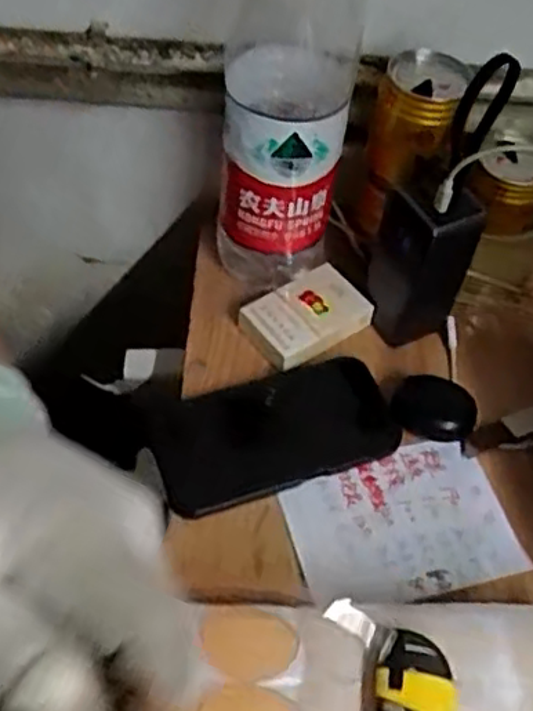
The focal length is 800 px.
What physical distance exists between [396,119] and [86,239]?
13.62 inches

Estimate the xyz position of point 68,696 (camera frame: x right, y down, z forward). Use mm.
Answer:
(-54, 93, 224)

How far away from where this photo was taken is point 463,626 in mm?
427

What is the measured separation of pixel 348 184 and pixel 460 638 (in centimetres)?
35.3

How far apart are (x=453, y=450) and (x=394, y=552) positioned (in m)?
0.092

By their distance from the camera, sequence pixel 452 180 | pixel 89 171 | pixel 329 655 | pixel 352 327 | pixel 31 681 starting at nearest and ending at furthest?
pixel 31 681 < pixel 329 655 < pixel 452 180 < pixel 352 327 < pixel 89 171

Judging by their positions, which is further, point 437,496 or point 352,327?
point 352,327

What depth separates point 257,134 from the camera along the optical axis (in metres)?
0.526

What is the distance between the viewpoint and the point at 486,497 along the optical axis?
21.80 inches

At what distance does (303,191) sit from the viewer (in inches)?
21.91

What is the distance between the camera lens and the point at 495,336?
654 mm

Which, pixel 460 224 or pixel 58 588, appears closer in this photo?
pixel 58 588

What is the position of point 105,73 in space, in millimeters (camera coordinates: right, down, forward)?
(-121, -213, 589)

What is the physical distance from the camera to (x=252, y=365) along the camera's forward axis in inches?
23.56

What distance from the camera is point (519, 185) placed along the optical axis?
1.978 ft

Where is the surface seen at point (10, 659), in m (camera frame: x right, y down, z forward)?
(-0.072, 0.086, 0.230)

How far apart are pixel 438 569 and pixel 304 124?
0.297 metres

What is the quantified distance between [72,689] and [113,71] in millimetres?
480

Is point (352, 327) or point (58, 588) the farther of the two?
point (352, 327)

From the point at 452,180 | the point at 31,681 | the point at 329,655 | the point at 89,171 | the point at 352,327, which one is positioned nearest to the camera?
the point at 31,681

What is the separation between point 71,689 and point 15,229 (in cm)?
57.8

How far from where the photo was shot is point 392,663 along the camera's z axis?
0.410 meters

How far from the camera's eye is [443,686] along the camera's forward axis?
1.317ft
